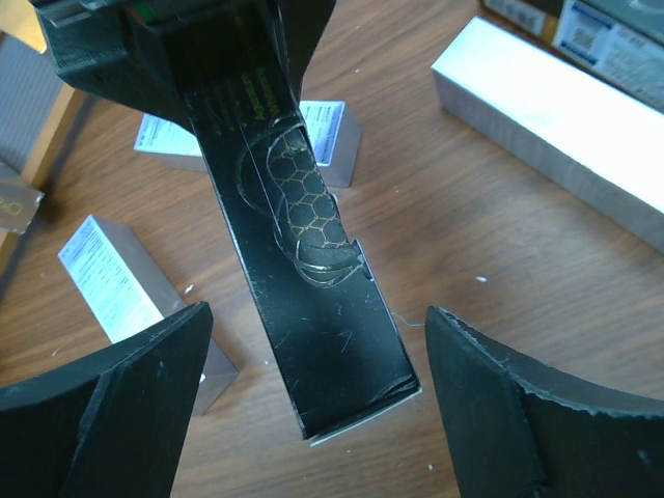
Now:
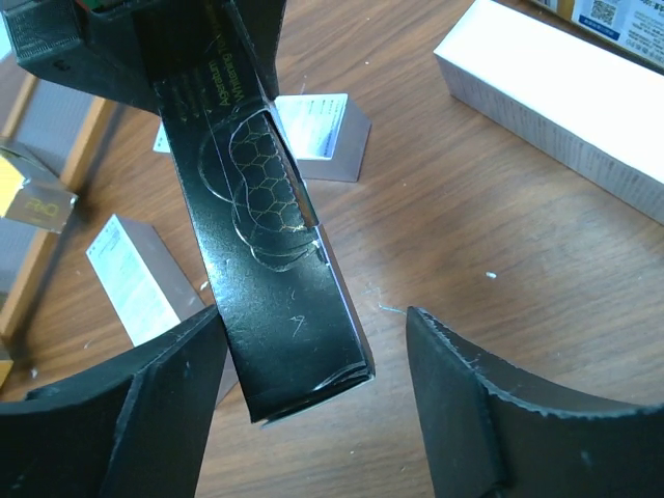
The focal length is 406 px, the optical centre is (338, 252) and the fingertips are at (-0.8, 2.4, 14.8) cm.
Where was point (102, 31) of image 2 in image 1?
[145, 43]
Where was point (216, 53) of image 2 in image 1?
[248, 66]
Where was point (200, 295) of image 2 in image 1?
[185, 298]
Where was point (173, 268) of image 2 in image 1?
[155, 270]
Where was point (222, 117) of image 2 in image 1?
[258, 132]
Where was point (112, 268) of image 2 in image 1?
[89, 271]
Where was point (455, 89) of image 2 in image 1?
[447, 102]
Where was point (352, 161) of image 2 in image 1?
[346, 167]
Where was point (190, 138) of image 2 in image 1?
[225, 152]
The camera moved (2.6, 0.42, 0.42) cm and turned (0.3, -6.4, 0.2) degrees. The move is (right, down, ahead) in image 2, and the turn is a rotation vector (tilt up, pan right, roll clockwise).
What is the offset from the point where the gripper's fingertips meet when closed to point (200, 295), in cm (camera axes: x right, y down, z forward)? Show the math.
In image 1: (185, 298)
Lens distortion: small
Without the rotation = (185, 298) rotated by (-0.3, 6.4, -0.2) degrees = (235, 299)
Shift in x = 235 - 200 = 35 px
Pixels from centre = 235 - 338 = -103 px
Depth = (focal length · move right - pixels from centre · move ahead) / shift = (406 · 2.6 - (-103) · 0.42) / 35 = (1055.6 - (-43.26)) / 35 = 1098.86 / 35 = 31.4 cm
Right of the camera = (x - centre x) · depth / focal length = (200 - 338) · 31.4 / 406 = -10.7 cm
Down from the camera = (y - centre y) · depth / focal length = (295 - 252) · 31.4 / 406 = 3.3 cm
Offset = (right, down, depth) - fingertips = (-10.7, 3.3, 31.4) - (-0.8, 2.4, 14.8) = (-9.9, 0.9, 16.6) cm
If I closed now, would that point be between the fingertips? no
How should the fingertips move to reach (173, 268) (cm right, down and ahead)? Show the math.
In image 1: (155, 270)
Lens distortion: small
Without the rotation = (155, 270) rotated by (-0.3, 6.4, -0.2) degrees = (207, 272)
Shift in x = 207 - 173 = 34 px
Pixels from centre = 207 - 338 = -131 px
Depth = (focal length · move right - pixels from centre · move ahead) / shift = (406 · 2.6 - (-131) · 0.42) / 34 = (1055.6 - (-55.02)) / 34 = 1110.62 / 34 = 32.7 cm
Right of the camera = (x - centre x) · depth / focal length = (173 - 338) · 32.7 / 406 = -13.3 cm
Down from the camera = (y - centre y) · depth / focal length = (268 - 252) · 32.7 / 406 = 1.3 cm
Offset = (right, down, depth) - fingertips = (-13.3, 1.3, 32.7) - (-0.8, 2.4, 14.8) = (-12.5, -1.1, 17.9) cm
If I closed now, would that point be between the fingertips? no
